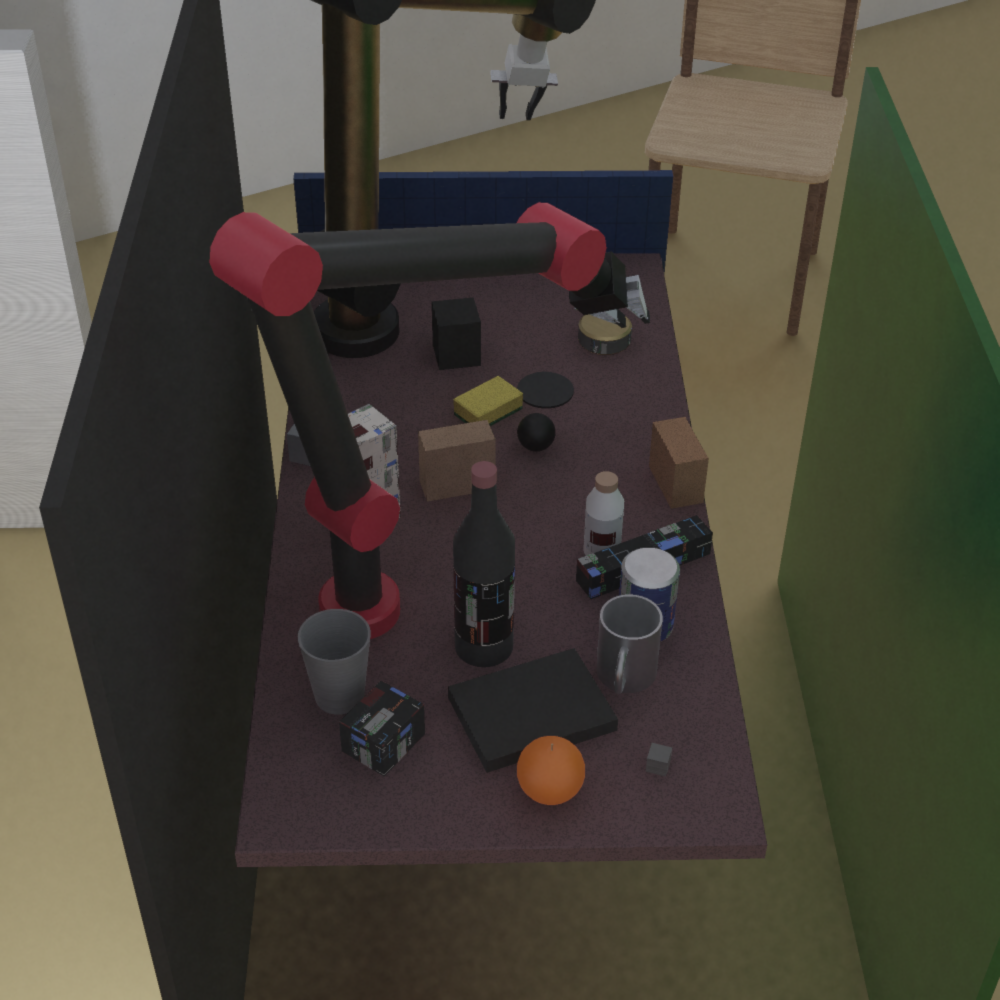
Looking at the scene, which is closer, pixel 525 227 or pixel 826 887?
pixel 525 227

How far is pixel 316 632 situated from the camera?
1.967m

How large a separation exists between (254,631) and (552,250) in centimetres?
112.1

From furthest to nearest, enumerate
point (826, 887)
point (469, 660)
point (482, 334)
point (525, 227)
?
point (826, 887), point (482, 334), point (469, 660), point (525, 227)

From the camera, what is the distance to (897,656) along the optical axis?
2.412 metres

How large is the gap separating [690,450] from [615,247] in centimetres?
63.8

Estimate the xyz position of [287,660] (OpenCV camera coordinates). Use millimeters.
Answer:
(-273, 206, 2047)

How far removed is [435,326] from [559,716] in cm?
77.7

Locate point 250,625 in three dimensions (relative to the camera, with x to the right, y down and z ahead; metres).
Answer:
(-0.427, 0.215, 2.731)

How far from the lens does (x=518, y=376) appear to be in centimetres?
249.8

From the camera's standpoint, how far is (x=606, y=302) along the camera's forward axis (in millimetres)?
2088

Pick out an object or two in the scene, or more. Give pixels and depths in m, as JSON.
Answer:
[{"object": "can", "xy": [603, 335], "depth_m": 2.521}, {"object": "cube", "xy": [658, 759], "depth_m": 1.899}]

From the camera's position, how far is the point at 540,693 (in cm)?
197.8

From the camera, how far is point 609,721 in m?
1.946

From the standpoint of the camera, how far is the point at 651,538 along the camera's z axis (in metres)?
2.161

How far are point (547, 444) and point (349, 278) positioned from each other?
67.5 cm

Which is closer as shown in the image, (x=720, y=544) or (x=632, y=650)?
(x=632, y=650)

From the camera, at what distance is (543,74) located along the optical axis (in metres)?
2.536
